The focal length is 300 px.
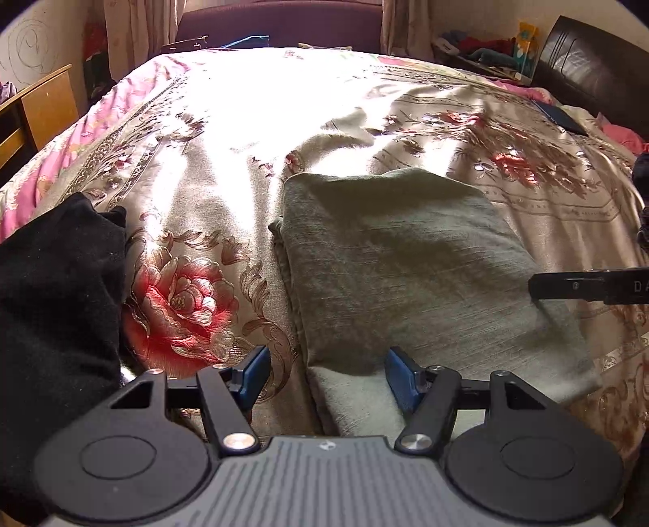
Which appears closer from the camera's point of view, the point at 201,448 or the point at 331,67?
the point at 201,448

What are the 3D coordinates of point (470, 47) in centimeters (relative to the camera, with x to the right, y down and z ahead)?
(95.4, -155.3, 138.5)

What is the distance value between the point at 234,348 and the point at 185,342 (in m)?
0.03

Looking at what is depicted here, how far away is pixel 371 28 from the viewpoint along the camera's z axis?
1.50 meters

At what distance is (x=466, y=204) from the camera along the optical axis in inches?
8.18

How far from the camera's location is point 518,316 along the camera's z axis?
162 mm

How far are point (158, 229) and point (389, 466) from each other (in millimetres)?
246

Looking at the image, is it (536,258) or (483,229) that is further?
(536,258)

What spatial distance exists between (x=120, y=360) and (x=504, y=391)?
21.3 centimetres

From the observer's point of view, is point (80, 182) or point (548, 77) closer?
point (80, 182)

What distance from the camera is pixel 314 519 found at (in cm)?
3.8

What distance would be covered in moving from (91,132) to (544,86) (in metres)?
1.90

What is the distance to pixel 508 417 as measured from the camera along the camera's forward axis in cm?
6.1

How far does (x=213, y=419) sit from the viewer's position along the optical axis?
6.7 cm

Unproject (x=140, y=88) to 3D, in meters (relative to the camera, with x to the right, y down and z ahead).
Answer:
(-0.515, -0.535, 0.589)

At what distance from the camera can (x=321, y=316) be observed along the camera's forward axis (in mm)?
153

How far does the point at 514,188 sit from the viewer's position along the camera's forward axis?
0.32 m
